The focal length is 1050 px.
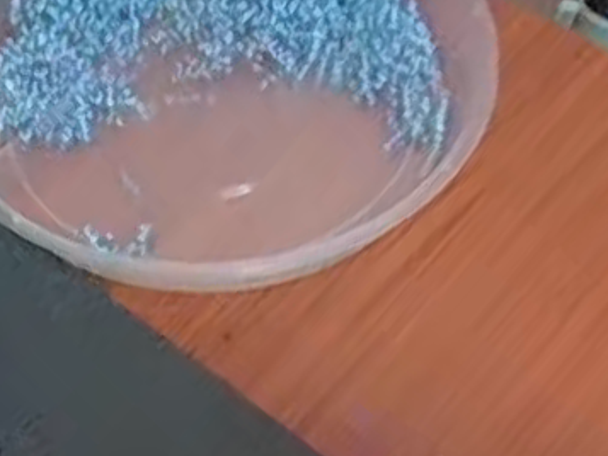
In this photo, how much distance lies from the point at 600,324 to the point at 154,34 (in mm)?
234

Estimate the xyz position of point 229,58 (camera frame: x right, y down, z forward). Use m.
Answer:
(-0.034, -0.077, 0.482)

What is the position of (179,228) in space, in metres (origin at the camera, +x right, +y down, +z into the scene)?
(-0.051, 0.000, 0.430)

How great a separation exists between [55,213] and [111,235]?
3.1 centimetres

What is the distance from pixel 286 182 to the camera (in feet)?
1.464

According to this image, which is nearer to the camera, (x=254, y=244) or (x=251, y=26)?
(x=254, y=244)

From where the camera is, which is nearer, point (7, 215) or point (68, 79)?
point (7, 215)

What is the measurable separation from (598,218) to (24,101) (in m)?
0.250

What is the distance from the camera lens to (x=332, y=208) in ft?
1.438

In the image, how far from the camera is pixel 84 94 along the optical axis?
468 mm

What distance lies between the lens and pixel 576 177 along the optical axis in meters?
0.452

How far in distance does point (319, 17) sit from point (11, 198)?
0.163 meters

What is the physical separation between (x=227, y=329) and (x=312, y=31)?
0.157 metres

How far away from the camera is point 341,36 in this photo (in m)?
0.485

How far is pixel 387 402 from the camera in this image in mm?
393

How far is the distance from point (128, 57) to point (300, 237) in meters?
0.126

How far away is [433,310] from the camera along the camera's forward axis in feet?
1.375

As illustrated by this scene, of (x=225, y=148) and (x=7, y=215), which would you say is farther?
(x=225, y=148)

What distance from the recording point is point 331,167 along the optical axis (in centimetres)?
45.2

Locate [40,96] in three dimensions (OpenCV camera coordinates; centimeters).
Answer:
(-11.8, -5.9, 46.4)

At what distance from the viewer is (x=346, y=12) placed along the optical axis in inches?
19.35
